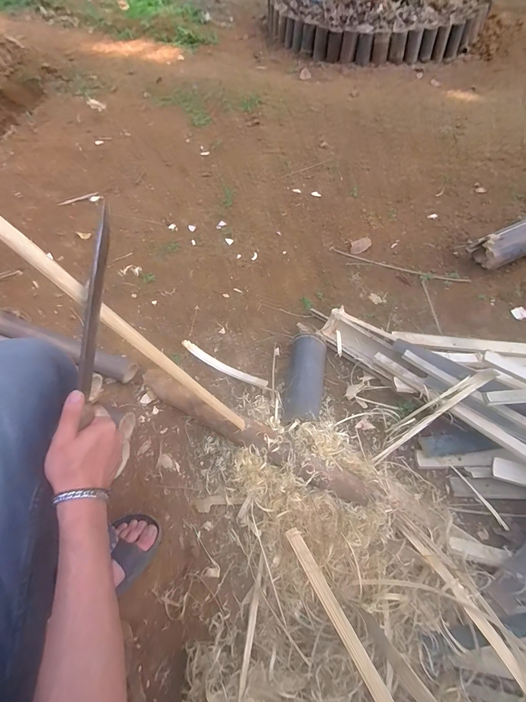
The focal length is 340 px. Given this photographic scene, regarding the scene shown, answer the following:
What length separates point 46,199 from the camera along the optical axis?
1261 millimetres

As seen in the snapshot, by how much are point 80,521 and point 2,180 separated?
1571 millimetres

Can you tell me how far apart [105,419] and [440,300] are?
3.297 feet

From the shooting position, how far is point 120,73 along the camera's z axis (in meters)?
2.08

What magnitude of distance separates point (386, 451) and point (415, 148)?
1.45m

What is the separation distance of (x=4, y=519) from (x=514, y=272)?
4.586 ft

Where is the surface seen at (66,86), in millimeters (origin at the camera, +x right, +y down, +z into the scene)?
(-1216, -1640, 2083)

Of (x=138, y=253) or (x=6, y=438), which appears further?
(x=138, y=253)

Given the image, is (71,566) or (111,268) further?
(111,268)

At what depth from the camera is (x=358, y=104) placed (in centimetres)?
178.9

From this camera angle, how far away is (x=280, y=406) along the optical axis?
79.1 cm

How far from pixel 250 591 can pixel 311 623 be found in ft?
0.38

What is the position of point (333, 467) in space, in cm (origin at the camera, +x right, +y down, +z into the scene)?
(14.7, 24.2, 70.1)

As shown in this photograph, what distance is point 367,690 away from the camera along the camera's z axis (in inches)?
20.17

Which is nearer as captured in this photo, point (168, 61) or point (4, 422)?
point (4, 422)

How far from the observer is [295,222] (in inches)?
49.07

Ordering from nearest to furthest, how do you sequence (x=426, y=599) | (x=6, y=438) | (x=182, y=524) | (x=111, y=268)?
(x=6, y=438), (x=426, y=599), (x=182, y=524), (x=111, y=268)

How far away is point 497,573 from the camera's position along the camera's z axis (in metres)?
0.59

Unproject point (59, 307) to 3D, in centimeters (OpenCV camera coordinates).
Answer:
(-58.2, -12.4, 96.4)

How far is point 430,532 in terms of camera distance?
2.107ft

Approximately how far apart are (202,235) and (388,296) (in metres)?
0.67

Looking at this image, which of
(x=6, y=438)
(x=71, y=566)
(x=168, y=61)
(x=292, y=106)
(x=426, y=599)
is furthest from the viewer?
(x=168, y=61)

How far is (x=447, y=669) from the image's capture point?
0.54 m
